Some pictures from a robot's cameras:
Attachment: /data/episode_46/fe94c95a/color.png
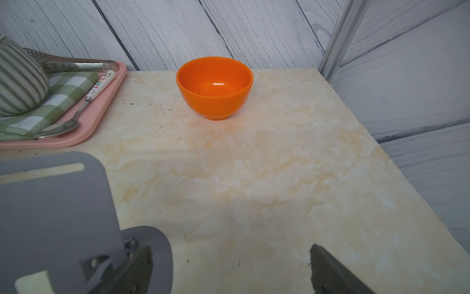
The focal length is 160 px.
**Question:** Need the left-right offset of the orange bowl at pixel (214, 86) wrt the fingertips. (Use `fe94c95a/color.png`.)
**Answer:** 3 centimetres to the left

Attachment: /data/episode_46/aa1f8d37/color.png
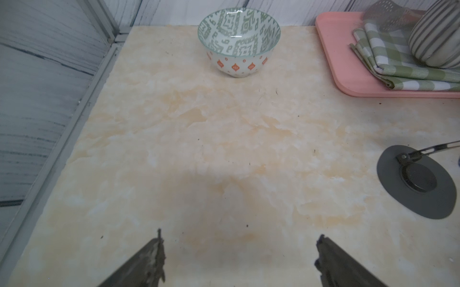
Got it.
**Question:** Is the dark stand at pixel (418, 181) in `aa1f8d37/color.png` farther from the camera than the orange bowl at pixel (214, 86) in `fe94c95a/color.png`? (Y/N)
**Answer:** N

